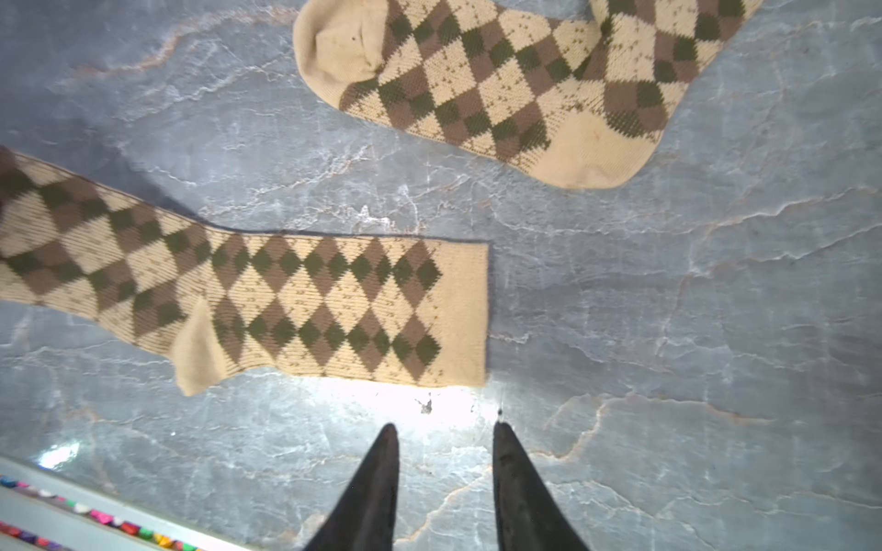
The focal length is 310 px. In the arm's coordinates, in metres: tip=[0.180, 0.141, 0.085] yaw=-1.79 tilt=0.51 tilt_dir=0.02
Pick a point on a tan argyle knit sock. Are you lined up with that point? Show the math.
Tan argyle knit sock: pixel (372, 308)
Going straight down, the gripper lands at: (462, 372)
Gap right in the image ≈ -0.051 m
Gap up in the image ≈ 0.032 m
Image right, in the arm's axes = (cos(yaw), sin(yaw)) = (cos(-1.79), sin(-1.79)) = (-0.217, -0.976)
Image up, in the arm's axes = (-sin(yaw), cos(yaw)) = (0.976, -0.217)
Move = gap right × image right + gap up × image up = -0.051 × (-0.217, -0.976) + 0.032 × (0.976, -0.217) = (0.042, 0.043) m
Goal = tip + move = (0.180, 0.141) + (0.042, 0.043) = (0.222, 0.184) m
Length of the move = √(0.042² + 0.043²) = 0.060 m
Lined up (within 0.02 m)? 0.060 ≥ 0.02, so no
